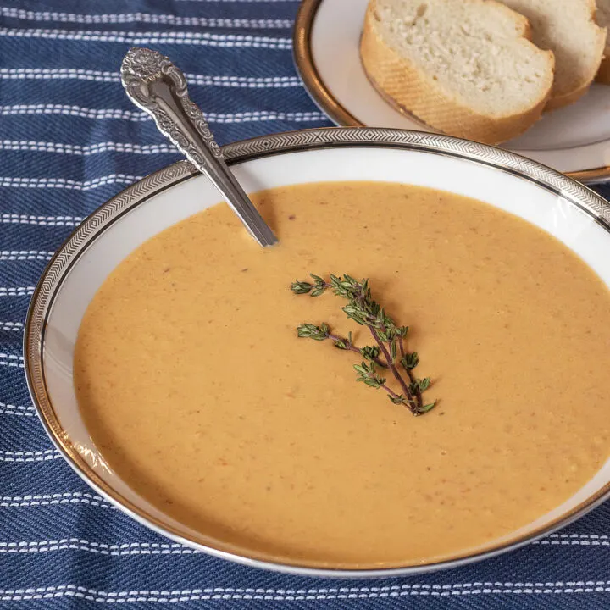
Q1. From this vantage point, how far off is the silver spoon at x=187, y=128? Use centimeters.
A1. Approximately 46.1cm.

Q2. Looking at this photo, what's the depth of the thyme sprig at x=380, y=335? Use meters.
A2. Approximately 0.426m.

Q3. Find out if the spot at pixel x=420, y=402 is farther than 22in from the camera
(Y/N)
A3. N.

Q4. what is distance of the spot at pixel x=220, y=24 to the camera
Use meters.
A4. Approximately 0.595m.

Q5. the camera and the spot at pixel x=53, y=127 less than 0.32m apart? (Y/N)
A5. N.

